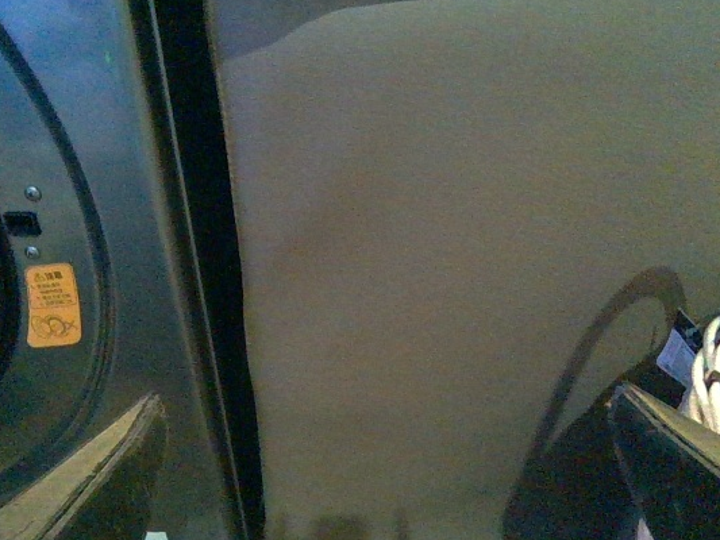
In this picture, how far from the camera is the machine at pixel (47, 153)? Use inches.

10.7

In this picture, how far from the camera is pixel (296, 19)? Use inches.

10.1

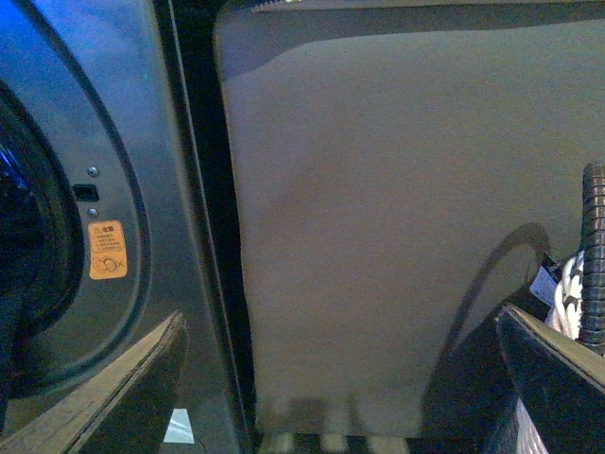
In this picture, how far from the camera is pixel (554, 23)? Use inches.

9.3

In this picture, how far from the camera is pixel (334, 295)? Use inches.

14.1

